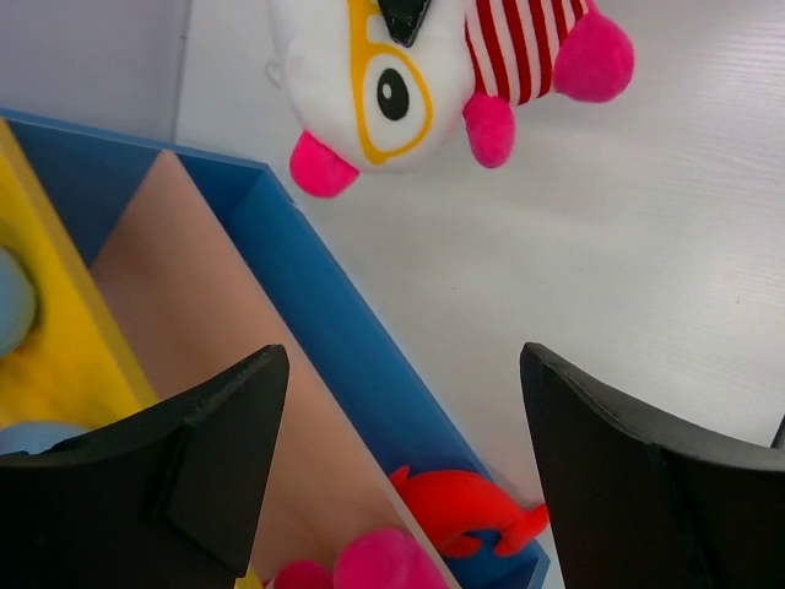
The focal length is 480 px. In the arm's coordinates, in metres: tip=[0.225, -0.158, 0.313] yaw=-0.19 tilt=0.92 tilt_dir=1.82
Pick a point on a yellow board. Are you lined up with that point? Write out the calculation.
Yellow board: pixel (75, 373)
Where the gripper would land if lowered straight down: (576, 295)
Gap right in the image ≈ -0.236 m
Gap up in the image ≈ -0.035 m
Image right, in the arm's axes = (cos(yaw), sin(yaw)) = (cos(-0.19), sin(-0.19)) = (0.982, -0.189)
Image up, in the arm's axes = (-sin(yaw), cos(yaw)) = (0.189, 0.982)
Move = gap right * image right + gap up * image up = -0.236 * (0.982, -0.189) + (-0.035) * (0.189, 0.982) = (-0.238, 0.010) m
Goal = tip + move = (0.225, -0.158) + (-0.238, 0.010) = (-0.013, -0.148) m
Distance to move = sqrt((-0.238)^2 + 0.010^2) = 0.238 m
Lined up (within 0.02 m)? 0.238 >= 0.02, so no
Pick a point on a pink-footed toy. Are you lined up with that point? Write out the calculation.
Pink-footed toy: pixel (532, 48)
Where the gripper would land if lowered straight down: (576, 295)
Gap right in the image ≈ 0.007 m, ignoring height (the point only appears left of the landing spot because of the viewpoint)
Gap up in the image ≈ 0.140 m
Image right, in the arm's axes = (cos(yaw), sin(yaw)) = (cos(-0.19), sin(-0.19)) = (0.982, -0.189)
Image up, in the arm's axes = (-sin(yaw), cos(yaw)) = (0.189, 0.982)
Move = gap right * image right + gap up * image up = 0.007 * (0.982, -0.189) + 0.140 * (0.189, 0.982) = (0.033, 0.136) m
Goal = tip + move = (0.225, -0.158) + (0.033, 0.136) = (0.258, -0.022) m
Distance to move = sqrt(0.033^2 + 0.136^2) = 0.140 m
Lined up (within 0.02 m)? 0.140 >= 0.02, so no
